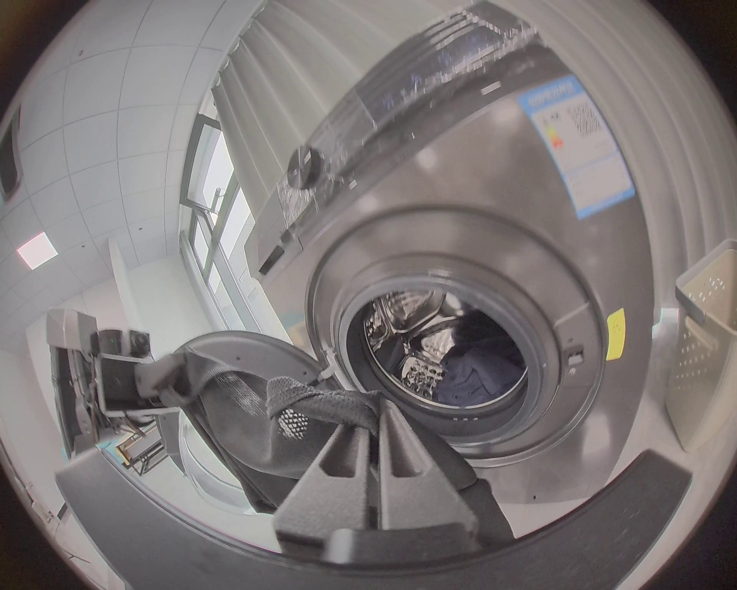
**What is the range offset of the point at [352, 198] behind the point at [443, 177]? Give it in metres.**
0.06 meters, approximately.

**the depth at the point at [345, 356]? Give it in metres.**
It's 0.35 meters away.

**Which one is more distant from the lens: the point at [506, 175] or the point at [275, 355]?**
It would be the point at [275, 355].

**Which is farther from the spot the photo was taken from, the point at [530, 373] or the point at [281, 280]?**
The point at [281, 280].

